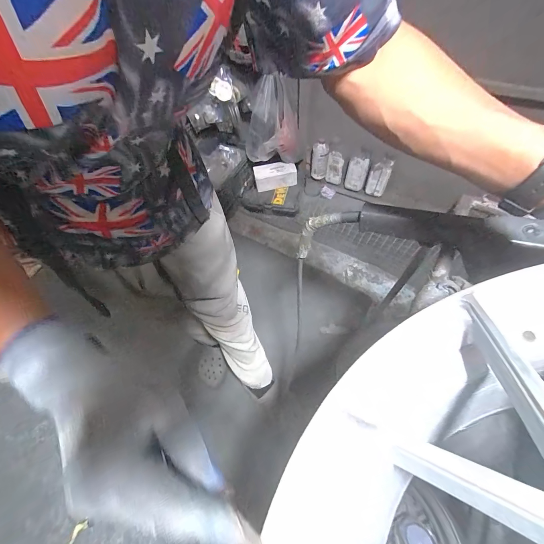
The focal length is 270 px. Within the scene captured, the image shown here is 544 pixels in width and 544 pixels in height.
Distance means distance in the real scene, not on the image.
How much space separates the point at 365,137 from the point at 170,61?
116.0cm

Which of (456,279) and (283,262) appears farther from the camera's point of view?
(283,262)

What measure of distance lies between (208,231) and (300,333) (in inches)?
25.70

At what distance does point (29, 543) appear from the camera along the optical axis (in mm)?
763

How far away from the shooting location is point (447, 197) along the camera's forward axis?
1.173 meters

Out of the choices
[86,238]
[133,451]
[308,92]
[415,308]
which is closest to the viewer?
[133,451]

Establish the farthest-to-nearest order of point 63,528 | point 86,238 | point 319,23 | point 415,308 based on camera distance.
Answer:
1. point 63,528
2. point 86,238
3. point 415,308
4. point 319,23

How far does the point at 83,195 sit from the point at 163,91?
0.192 meters

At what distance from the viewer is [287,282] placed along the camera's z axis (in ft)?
3.783

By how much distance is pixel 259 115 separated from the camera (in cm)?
113.2

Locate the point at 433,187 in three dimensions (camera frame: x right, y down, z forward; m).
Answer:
(0.750, -0.389, 1.242)

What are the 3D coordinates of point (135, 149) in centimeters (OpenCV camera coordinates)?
(-15.2, -13.7, 29.8)

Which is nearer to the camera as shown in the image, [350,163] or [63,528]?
[63,528]

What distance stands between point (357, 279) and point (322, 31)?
1.033 metres

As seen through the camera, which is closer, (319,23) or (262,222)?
(319,23)

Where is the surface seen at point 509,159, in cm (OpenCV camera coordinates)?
(19.5, -9.2, 22.0)

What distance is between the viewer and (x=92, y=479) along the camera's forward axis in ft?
0.514

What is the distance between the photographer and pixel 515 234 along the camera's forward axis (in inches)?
13.03

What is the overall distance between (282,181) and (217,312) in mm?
890

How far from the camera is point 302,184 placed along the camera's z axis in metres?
1.427

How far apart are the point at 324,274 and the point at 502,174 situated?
0.967 meters

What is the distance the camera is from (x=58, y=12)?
0.146 meters

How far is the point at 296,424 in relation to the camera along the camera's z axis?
87.5cm
